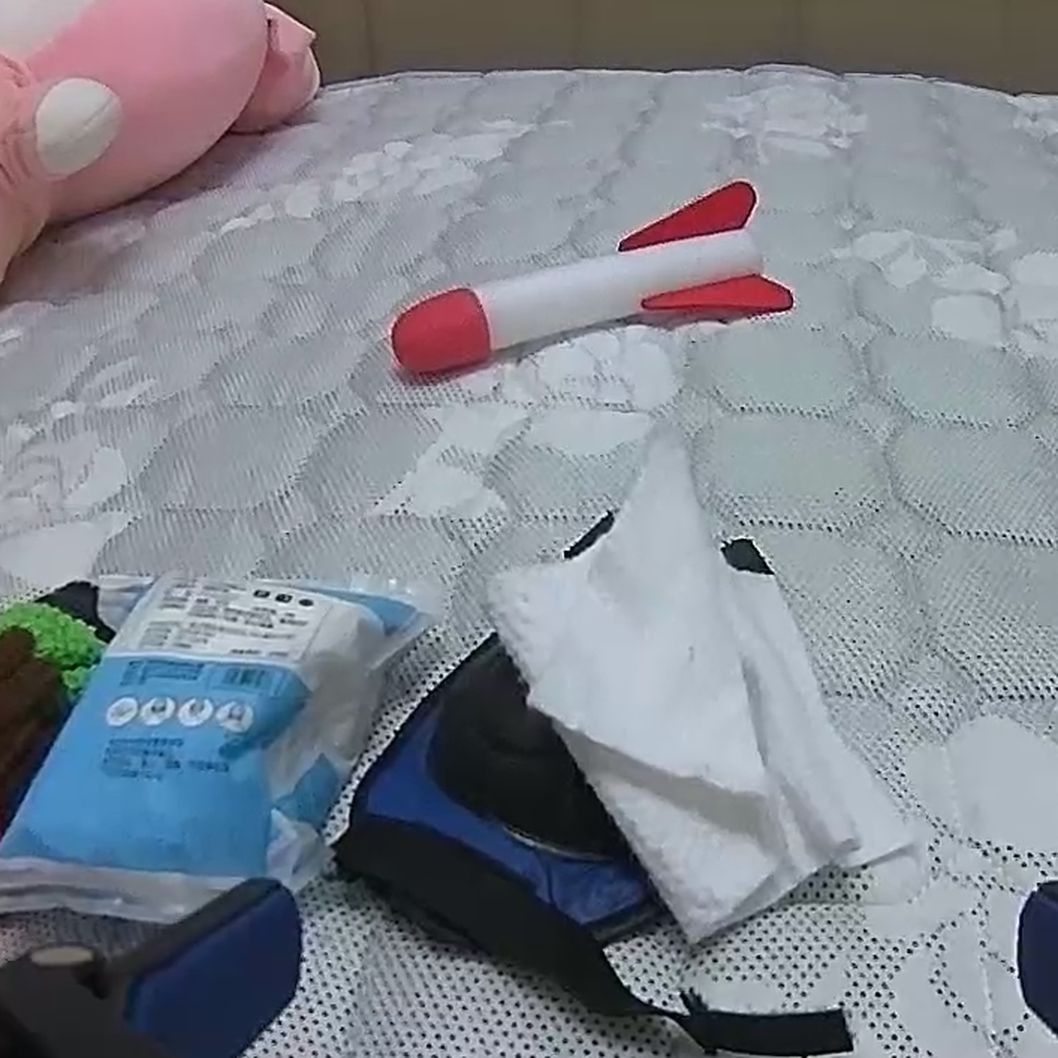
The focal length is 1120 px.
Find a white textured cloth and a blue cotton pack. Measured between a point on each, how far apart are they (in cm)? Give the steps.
White textured cloth: at (666, 663), depth ≈ 26.2 cm
Blue cotton pack: at (217, 731), depth ≈ 24.3 cm
Gap across the image ≈ 10.5 cm
Depth gap = 26.2 - 24.3 = 1.9 cm
Straight-line distance = √(gap across the image² + depth gap²) = √(10.5² + 1.9²) = 10.7 cm
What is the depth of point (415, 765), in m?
0.292
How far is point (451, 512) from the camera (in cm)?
38.4
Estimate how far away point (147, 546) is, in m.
0.376
